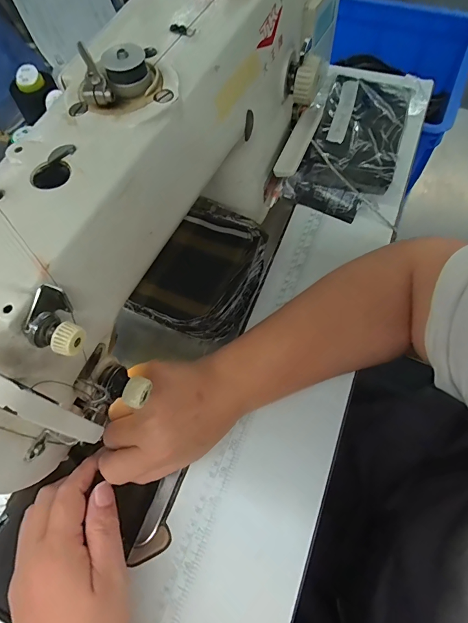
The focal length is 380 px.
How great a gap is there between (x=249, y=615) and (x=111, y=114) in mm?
366

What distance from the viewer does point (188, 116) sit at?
9.25 inches

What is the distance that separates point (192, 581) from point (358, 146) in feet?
1.444

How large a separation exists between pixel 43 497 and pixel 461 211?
0.839m

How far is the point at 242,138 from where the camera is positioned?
31.2cm

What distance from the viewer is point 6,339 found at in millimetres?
167

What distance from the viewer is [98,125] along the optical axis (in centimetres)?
21.3

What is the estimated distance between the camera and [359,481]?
1.433ft

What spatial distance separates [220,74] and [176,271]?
172 millimetres

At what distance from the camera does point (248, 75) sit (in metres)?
0.287

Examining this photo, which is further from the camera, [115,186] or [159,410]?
[159,410]

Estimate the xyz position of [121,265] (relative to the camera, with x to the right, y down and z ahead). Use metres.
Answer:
(-0.068, -0.028, 0.227)

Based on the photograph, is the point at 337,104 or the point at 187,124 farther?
the point at 337,104

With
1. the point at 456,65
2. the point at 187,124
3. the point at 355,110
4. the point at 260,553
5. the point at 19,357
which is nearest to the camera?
the point at 19,357

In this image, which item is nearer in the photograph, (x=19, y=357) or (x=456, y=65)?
(x=19, y=357)

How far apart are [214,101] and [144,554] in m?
0.349

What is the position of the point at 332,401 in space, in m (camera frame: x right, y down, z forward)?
(0.090, 0.082, 0.344)

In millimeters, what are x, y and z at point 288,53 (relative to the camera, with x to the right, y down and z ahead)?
(49, -233, 340)

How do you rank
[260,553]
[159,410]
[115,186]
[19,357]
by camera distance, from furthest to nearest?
[260,553], [159,410], [115,186], [19,357]

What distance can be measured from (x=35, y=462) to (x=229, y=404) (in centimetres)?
14.9

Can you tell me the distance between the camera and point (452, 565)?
250 mm

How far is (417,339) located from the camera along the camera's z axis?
1.069ft

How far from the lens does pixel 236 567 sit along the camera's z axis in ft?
0.998
